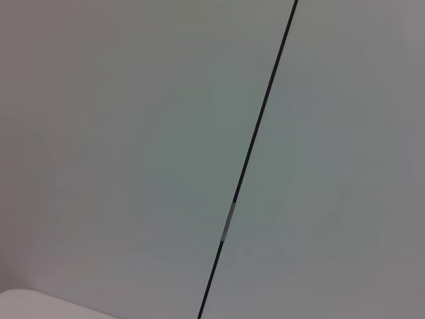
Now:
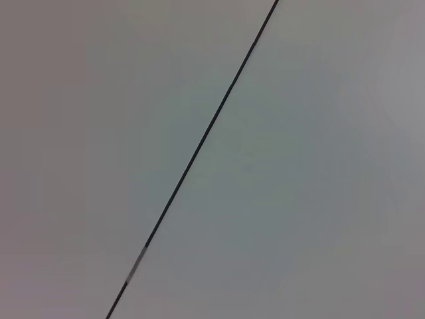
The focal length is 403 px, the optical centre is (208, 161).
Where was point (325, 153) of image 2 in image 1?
[411, 66]
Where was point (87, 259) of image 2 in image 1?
[180, 223]
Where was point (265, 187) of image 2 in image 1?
[348, 118]
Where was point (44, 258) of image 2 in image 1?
[141, 227]
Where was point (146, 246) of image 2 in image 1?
[234, 202]
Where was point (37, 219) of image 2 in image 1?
[127, 193]
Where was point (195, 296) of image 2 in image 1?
[294, 242]
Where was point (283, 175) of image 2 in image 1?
[366, 101]
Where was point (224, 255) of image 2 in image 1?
[317, 197]
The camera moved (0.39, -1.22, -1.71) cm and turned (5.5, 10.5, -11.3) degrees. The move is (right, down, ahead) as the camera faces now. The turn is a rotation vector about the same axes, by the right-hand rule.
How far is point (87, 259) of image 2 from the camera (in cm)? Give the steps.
Same point in image 1: (180, 223)
Lens distortion: small
Corrected for the turn = (180, 223) rotated by (-5.5, -10.5, 11.3) degrees = (87, 251)
Disparity in y = 251 - 259 = -8 px, too small to triangulate
Depth by eye: about 47.2 cm
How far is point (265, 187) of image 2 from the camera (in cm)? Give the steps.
Same point in image 1: (348, 118)
Lens distortion: small
Corrected for the turn = (348, 118) rotated by (-5.5, -10.5, 11.3) degrees = (271, 178)
Disparity in y = 178 - 187 = -9 px, too small to triangulate
Depth by eye: about 51.6 cm
